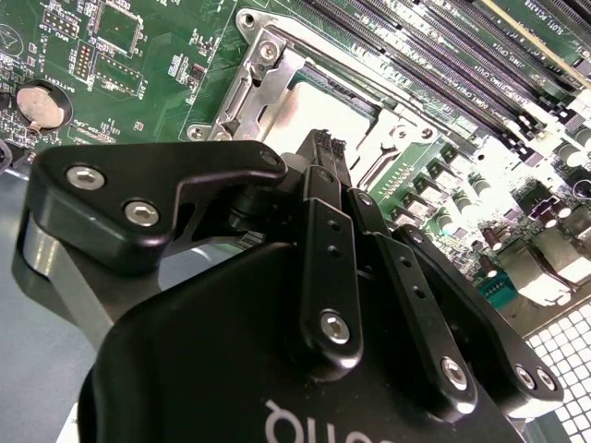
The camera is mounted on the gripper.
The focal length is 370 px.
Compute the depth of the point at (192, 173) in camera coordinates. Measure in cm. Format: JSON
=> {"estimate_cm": 9.2}
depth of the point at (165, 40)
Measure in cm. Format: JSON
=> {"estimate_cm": 15.3}
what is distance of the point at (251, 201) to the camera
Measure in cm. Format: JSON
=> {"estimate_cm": 11.4}
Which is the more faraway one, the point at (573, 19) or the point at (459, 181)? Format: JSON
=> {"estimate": "point at (459, 181)"}
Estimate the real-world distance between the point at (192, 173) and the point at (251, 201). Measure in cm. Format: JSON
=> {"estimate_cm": 2.6}
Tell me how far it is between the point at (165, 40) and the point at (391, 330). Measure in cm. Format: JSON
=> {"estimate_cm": 14.5}
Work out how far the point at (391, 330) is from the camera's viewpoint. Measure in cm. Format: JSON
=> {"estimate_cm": 8.6}
